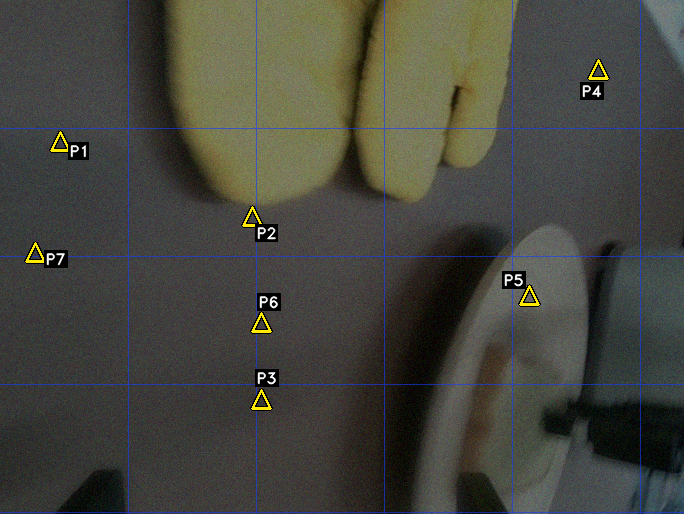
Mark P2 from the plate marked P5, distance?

Around 0.258m.

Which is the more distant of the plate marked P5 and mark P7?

The plate marked P5, it's more distant.

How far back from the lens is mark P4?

Roughly 0.567m from the viewpoint.

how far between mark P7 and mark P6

Close to 0.099m.

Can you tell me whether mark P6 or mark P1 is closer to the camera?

Mark P1 is closer to the camera.

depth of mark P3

Looks like 0.243m.

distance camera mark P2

Maybe 0.226m.

